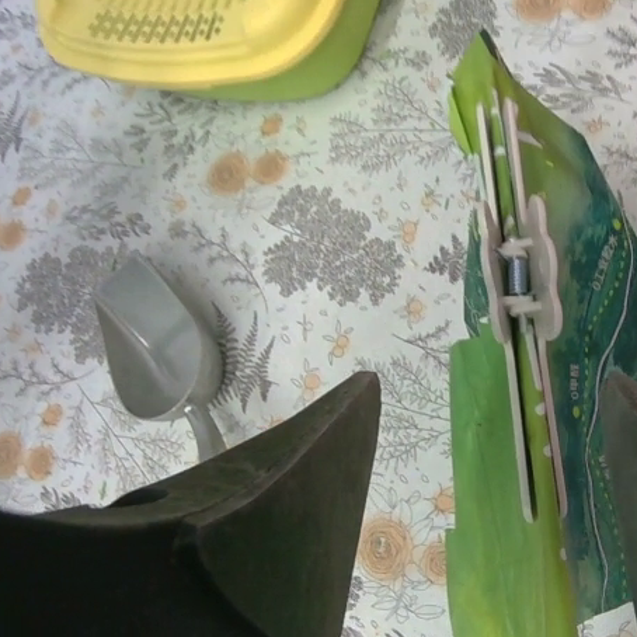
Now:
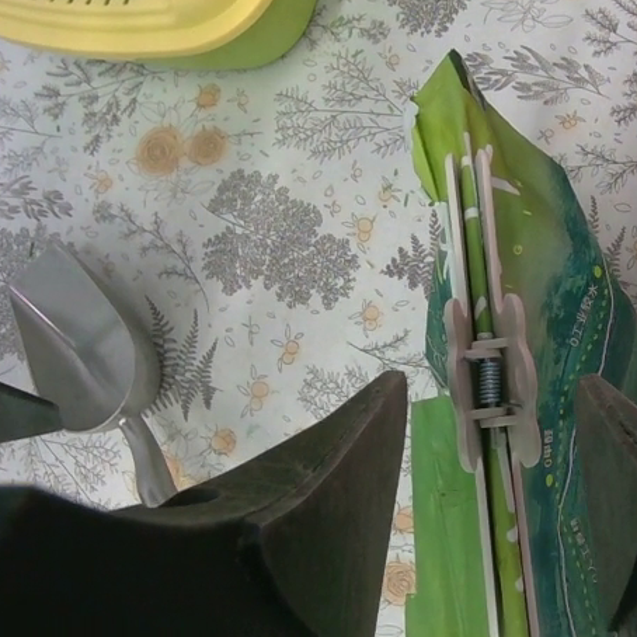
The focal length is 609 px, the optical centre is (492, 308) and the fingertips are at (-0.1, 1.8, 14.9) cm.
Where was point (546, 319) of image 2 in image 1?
[569, 261]
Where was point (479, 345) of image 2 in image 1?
[507, 245]
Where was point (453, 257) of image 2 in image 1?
[485, 189]
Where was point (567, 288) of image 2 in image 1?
[588, 236]
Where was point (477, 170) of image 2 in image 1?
[504, 119]
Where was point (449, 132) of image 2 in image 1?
[480, 94]
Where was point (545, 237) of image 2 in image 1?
[566, 188]
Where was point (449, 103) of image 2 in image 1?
[480, 70]
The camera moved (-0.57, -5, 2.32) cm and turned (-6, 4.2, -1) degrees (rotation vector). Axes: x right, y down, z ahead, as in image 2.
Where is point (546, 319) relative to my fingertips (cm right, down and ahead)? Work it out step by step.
Same point in image 1: (569, 261)
Lens distortion: small
Corrected for the turn = (569, 261) rotated by (6, -4.2, 1) degrees = (526, 198)
Disparity in y = 198 - 319 = -121 px
Pixels from centre = 198 - 308 = -110 px
Depth = (focal length × move down - pixels from centre × move ahead) / disparity = (609 × (-5) - (-110) × 2.32) / (-121) = (-3045 - (-255.2)) / (-121) = -2789.8 / (-121) = 23.1 cm
Right of the camera = (x - centre x) × depth / focal length = (546 - 492) × 23.1 / 609 = 2.0 cm
Down from the camera = (y - centre y) × depth / focal length = (319 - 308) × 23.1 / 609 = 0.4 cm
From the fingertips = (right, down, depth) - fingertips = (2.0, 0.4, 23.1) - (-0.1, 1.8, 14.9) = (2.1, -1.4, 8.2) cm
Would the fingertips close on that exact spot? no
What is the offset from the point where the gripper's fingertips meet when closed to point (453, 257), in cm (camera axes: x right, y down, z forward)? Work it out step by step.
Same point in image 1: (485, 189)
Lens distortion: small
Corrected for the turn = (485, 189) rotated by (6, -4.2, 1) degrees = (442, 120)
Disparity in y = 120 - 257 = -137 px
Pixels from centre = 120 - 308 = -188 px
Depth = (focal length × move down - pixels from centre × move ahead) / disparity = (609 × (-5) - (-188) × 2.32) / (-137) = (-3045 - (-436.16)) / (-137) = -2608.84 / (-137) = 19.0 cm
Right of the camera = (x - centre x) × depth / focal length = (453 - 492) × 19.0 / 609 = -1.2 cm
Down from the camera = (y - centre y) × depth / focal length = (257 - 308) × 19.0 / 609 = -1.6 cm
From the fingertips = (right, down, depth) - fingertips = (-1.2, -1.6, 19.0) - (-0.1, 1.8, 14.9) = (-1.1, -3.4, 4.1) cm
Would the fingertips close on that exact spot? no
